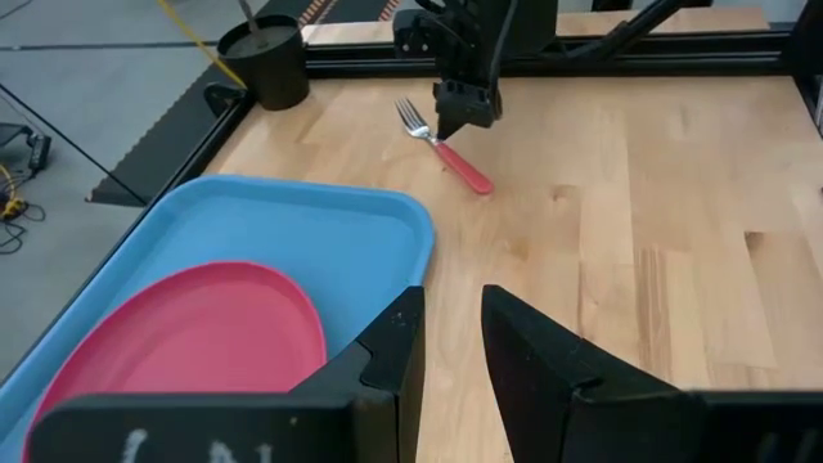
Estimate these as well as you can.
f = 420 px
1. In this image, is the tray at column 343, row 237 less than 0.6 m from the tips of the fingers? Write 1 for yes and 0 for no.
1
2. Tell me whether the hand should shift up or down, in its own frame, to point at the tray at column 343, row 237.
down
